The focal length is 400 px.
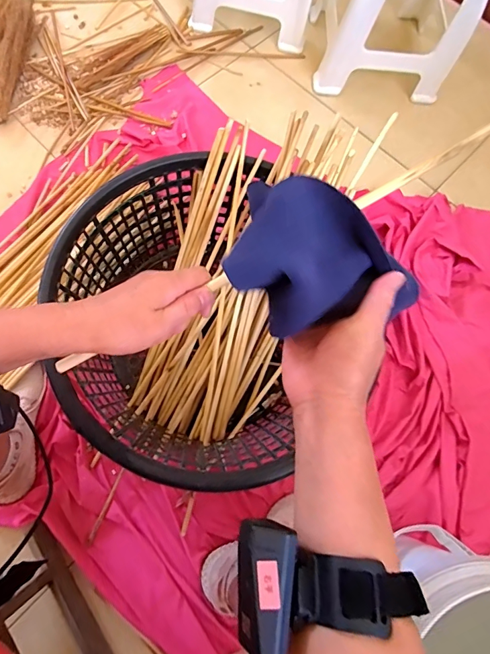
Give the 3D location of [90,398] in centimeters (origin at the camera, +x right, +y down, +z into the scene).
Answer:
(-22.1, 9.9, 56.6)

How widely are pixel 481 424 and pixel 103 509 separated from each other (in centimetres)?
68.3

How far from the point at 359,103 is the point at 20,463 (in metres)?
1.00

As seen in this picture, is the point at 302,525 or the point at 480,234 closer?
the point at 302,525

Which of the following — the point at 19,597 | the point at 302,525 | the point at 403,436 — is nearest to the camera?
the point at 302,525

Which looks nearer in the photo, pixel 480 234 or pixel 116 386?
pixel 116 386

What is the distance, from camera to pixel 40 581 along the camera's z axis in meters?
0.63

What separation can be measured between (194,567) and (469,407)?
1.824ft

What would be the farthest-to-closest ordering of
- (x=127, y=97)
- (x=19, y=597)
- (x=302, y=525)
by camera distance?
(x=127, y=97) > (x=19, y=597) > (x=302, y=525)

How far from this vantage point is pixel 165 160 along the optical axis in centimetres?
62.8

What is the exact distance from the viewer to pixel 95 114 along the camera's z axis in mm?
863

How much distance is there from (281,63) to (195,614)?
1.18 meters

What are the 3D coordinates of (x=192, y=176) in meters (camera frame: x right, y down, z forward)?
(-0.091, -0.260, 0.662)

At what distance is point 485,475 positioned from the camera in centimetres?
80.0

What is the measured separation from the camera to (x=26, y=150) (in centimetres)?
83.5

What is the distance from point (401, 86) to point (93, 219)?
839 mm

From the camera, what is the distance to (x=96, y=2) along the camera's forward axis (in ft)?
3.16

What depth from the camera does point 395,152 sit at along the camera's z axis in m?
1.00

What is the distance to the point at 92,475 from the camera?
0.69 meters

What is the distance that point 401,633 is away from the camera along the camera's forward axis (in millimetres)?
261

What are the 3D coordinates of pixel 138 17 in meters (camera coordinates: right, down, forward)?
(-0.282, -0.825, 0.958)

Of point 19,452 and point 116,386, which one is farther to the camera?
point 116,386

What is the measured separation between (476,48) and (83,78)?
3.310 feet
